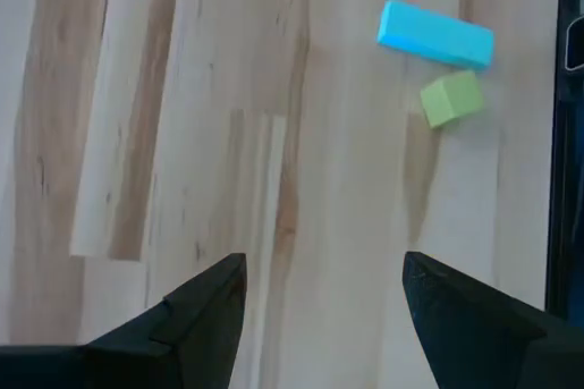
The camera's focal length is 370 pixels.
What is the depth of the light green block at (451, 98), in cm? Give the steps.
Real size ≈ 3.2 cm
Opposite edges: (443, 76), (459, 117)
Size in pixels = √((459 − 443)² + (117 − 76)²) = 44 px
Depth = focal length × real size ÷ size in pixels = 370 × 3.2 ÷ 44 = 26.9 cm
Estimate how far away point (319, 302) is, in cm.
26.9
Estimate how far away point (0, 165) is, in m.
0.235
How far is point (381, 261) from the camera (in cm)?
28.0
